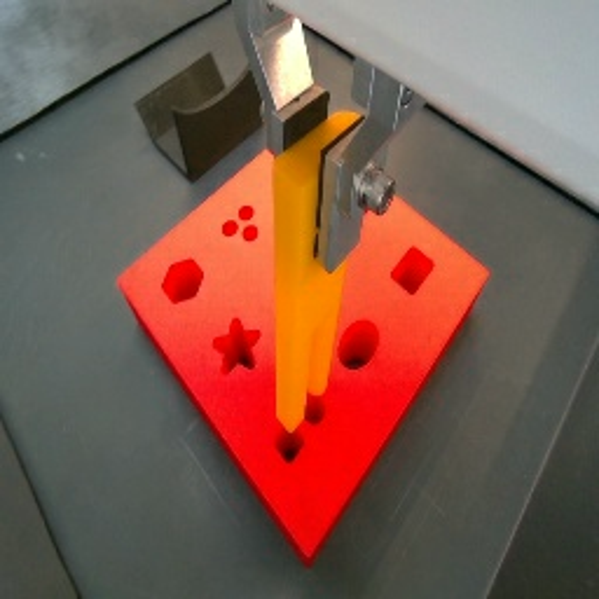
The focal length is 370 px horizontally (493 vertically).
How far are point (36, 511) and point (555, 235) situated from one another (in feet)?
1.69

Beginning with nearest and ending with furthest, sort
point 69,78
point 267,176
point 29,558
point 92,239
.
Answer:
point 29,558 → point 267,176 → point 92,239 → point 69,78

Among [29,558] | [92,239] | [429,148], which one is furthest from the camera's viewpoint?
[429,148]

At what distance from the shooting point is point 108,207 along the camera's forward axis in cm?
41.8

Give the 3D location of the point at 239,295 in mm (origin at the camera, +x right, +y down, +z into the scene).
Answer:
(-43, -4, 302)

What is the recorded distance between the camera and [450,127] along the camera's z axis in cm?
46.7

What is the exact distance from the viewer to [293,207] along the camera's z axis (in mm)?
122

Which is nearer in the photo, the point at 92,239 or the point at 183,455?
the point at 183,455

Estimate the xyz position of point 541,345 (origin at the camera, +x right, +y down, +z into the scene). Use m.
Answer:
(0.228, 0.030, 0.333)

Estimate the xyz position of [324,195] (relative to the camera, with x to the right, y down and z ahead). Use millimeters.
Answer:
(10, -26, 119)

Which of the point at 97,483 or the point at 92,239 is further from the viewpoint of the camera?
the point at 92,239

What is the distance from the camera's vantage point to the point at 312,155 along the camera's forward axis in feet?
0.41

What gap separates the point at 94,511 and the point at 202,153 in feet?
0.96

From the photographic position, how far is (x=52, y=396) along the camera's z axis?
319 millimetres

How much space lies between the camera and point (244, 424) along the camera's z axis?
256mm

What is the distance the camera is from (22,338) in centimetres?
34.6

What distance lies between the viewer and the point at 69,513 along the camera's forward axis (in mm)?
279

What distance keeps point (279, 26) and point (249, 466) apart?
0.652 feet

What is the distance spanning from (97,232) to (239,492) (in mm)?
269

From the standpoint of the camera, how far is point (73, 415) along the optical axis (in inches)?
12.29

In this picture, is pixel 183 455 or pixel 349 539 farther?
pixel 183 455

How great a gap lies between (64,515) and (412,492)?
268mm

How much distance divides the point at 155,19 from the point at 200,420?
1.589 feet
